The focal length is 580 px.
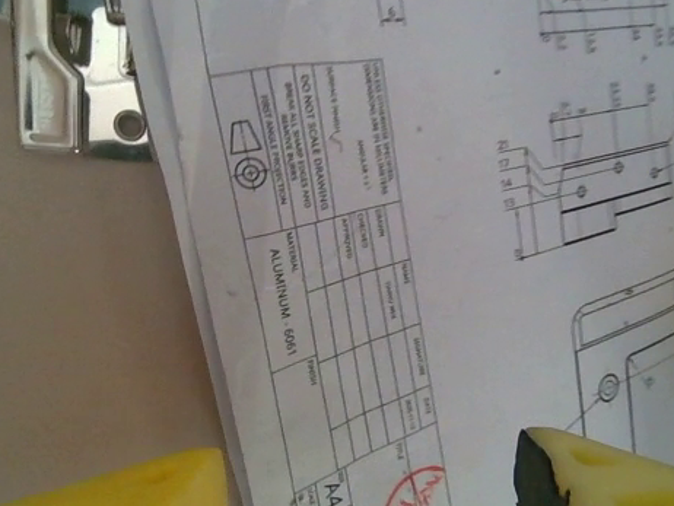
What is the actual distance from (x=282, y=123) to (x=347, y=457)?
0.08 metres

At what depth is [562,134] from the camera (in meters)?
0.15

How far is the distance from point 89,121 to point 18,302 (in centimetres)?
3.6

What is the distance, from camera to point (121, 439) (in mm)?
116

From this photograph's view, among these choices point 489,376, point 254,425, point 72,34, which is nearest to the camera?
point 72,34

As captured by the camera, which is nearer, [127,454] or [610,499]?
[610,499]

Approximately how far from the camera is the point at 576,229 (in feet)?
0.51

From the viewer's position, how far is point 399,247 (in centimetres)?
13.4

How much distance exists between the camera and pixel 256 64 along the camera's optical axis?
11.8cm

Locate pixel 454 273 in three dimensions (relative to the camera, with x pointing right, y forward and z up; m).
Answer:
(0.029, 0.141, -0.005)

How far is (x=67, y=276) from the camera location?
10.9 cm

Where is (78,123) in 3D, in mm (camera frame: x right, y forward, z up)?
(-48, 107, 24)

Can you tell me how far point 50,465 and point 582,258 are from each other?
136mm

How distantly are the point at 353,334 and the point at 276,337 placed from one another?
18 mm

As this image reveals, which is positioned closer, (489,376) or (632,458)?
(632,458)

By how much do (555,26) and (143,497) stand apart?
0.460 ft

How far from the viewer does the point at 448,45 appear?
13.4 centimetres

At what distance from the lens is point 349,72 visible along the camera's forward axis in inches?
4.94

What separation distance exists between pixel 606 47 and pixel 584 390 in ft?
0.31

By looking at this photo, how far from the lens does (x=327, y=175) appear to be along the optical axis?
126mm

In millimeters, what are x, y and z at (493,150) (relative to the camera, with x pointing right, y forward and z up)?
(39, 142, 26)

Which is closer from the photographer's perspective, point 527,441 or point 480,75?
point 527,441

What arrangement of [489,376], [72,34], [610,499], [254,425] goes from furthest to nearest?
[489,376] → [254,425] → [72,34] → [610,499]
